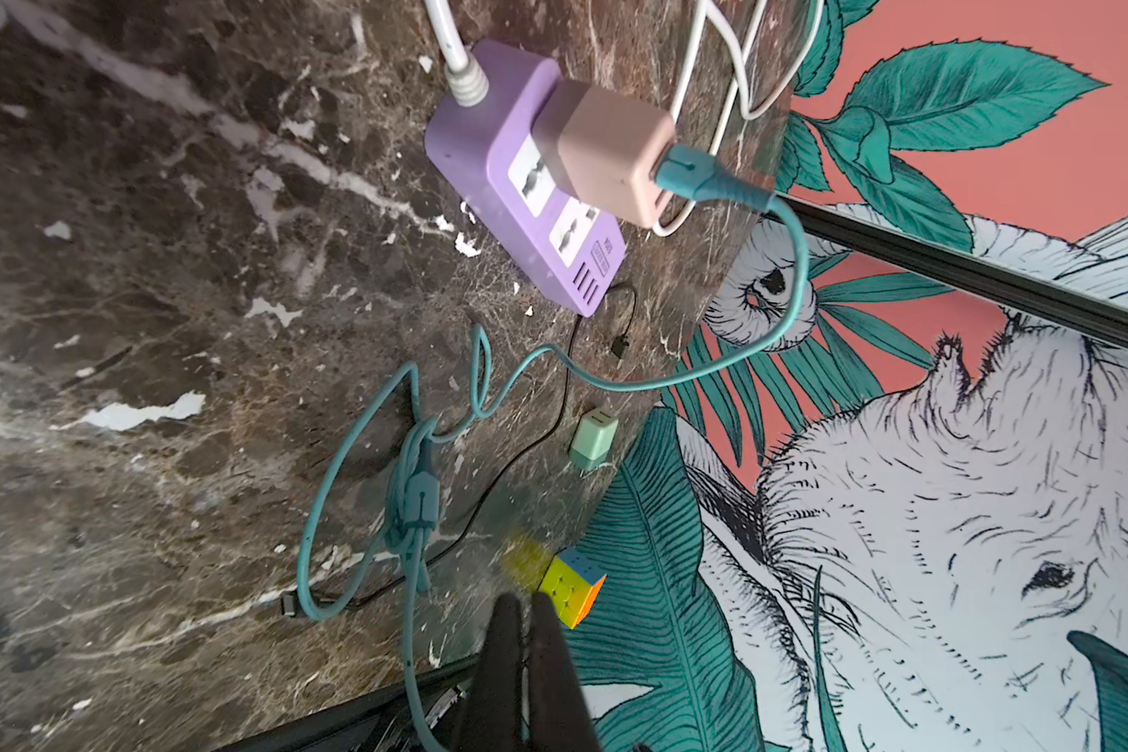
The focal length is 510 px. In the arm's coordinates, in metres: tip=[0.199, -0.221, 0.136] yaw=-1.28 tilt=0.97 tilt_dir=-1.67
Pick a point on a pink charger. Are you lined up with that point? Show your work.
Pink charger: at (612, 147)
Spot straight below the gripper: (182, 327)
Error right in the image: about 0.121 m
Error up in the image: about 0.022 m
Image right, in the arm's axes = (cos(yaw), sin(yaw)) = (cos(-1.28), sin(-1.28)) = (0.287, -0.958)
Image up, in the arm's axes = (-sin(yaw), cos(yaw)) = (0.958, 0.287)
Move = error right * image right + error up * image up = 0.121 * (0.287, -0.958) + 0.022 * (0.958, 0.287) = (0.056, -0.110) m
Target = tip + move = (0.199, -0.221) + (0.056, -0.110) = (0.255, -0.331) m
Length of the move = sqrt(0.056^2 + (-0.110)^2) = 0.123 m
Lined up (within 0.02 m)? 0.123 >= 0.02, so no
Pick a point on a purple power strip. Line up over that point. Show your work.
Purple power strip: at (484, 123)
Spot straight below the gripper: (182, 327)
Error right in the image: about 0.106 m
Error up in the image: about 0.025 m
Image right, in the arm's axes = (cos(yaw), sin(yaw)) = (cos(-1.28), sin(-1.28)) = (0.287, -0.958)
Image up, in the arm's axes = (-sin(yaw), cos(yaw)) = (0.958, 0.287)
Move = error right * image right + error up * image up = 0.106 * (0.287, -0.958) + 0.025 * (0.958, 0.287) = (0.054, -0.094) m
Target = tip + move = (0.199, -0.221) + (0.054, -0.094) = (0.253, -0.315) m
Length of the move = sqrt(0.054^2 + (-0.094)^2) = 0.108 m
Already lined up (within 0.02 m)? 0.108 >= 0.02, so no
